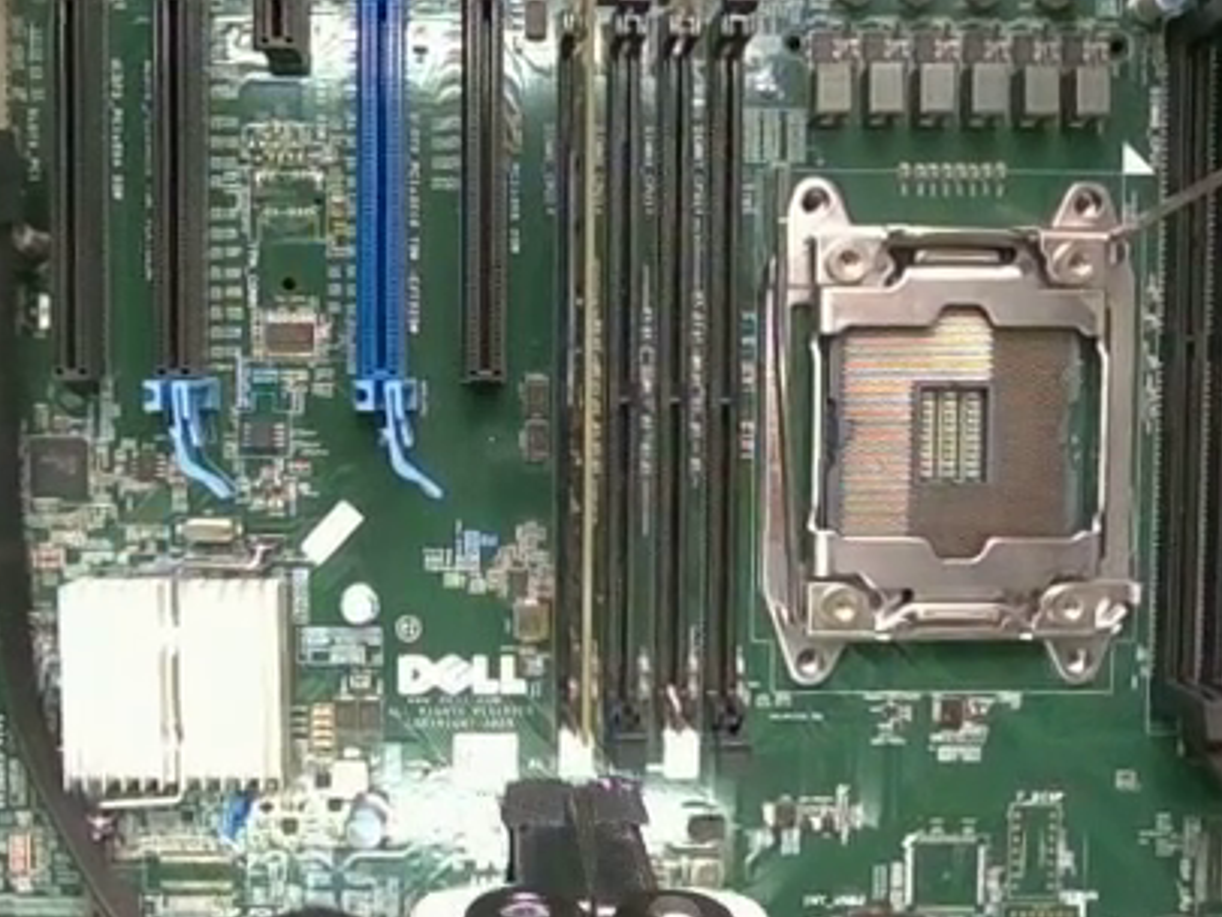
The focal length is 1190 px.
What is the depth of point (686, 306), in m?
0.244
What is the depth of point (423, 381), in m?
0.246
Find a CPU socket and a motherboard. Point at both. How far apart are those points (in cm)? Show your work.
CPU socket: at (945, 366), depth ≈ 24.4 cm
Motherboard: at (604, 342), depth ≈ 24.4 cm
Gap across the image ≈ 7.0 cm
Depth gap = 24.4 - 24.4 = 0.0 cm
Straight-line distance = sqrt(gap across the image^2 + depth gap^2) = sqrt(7.0^2 + 0.0^2) = 7.0 cm
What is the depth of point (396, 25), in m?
0.236
